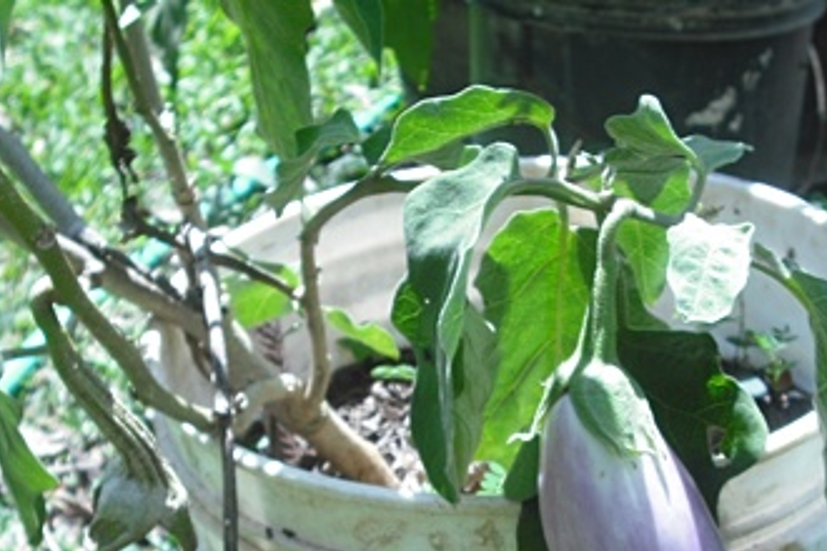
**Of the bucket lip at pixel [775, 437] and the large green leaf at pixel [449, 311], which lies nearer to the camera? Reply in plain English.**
The large green leaf is nearer the lens.

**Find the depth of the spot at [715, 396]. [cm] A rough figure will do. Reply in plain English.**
It's roughly 95 cm from the lens.

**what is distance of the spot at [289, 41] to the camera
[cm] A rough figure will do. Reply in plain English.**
Close to 102 cm.

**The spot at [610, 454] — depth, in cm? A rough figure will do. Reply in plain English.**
87 cm from the camera.

